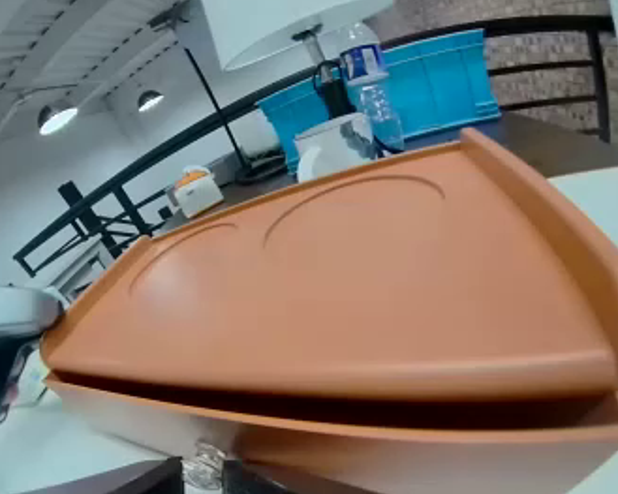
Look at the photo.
Input: Which is nearest the camera out of the spot at pixel x=299, y=113 and the spot at pixel x=171, y=316?
Output: The spot at pixel x=171, y=316
Input: camera-to-spot at pixel x=367, y=243 minus camera-to-spot at pixel x=429, y=271? I need it in cm. Round it.
Output: 4 cm
Input: Who's closer to the camera, the spot at pixel x=434, y=220 or the spot at pixel x=337, y=436?
Output: The spot at pixel x=337, y=436
Input: The spot at pixel x=455, y=354 is how far from the camera? I need it in cm. Round it.
Output: 7 cm
Input: How far are the spot at pixel x=429, y=271 and the spot at pixel x=337, y=436 from each other? I need it in cm. Round it.
Output: 6 cm
